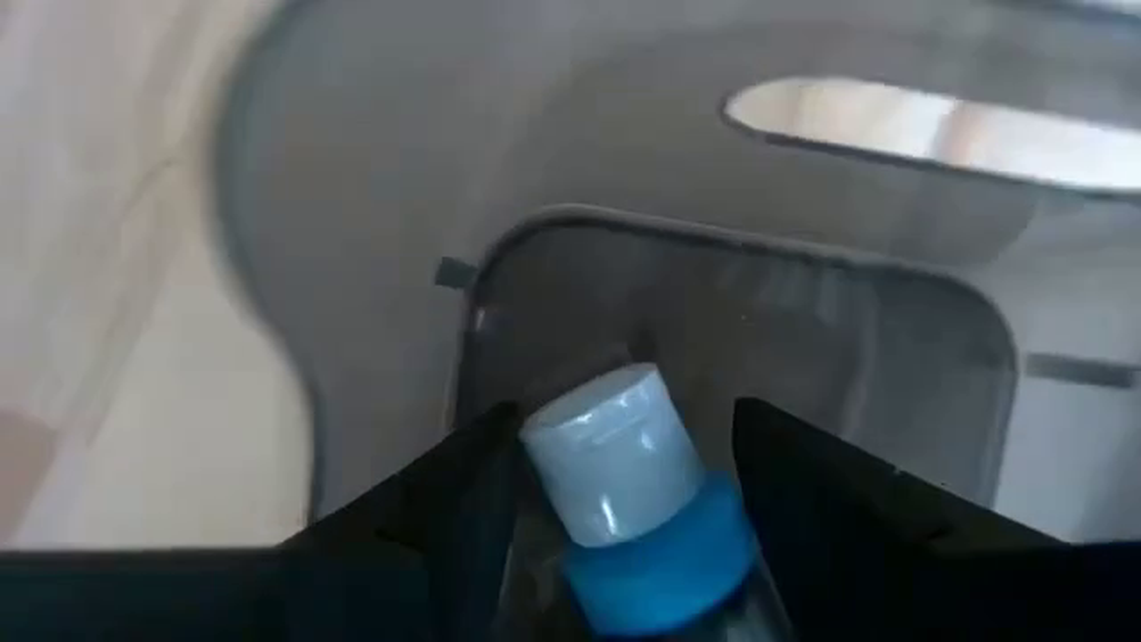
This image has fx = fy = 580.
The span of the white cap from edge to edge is 2.6 cm.
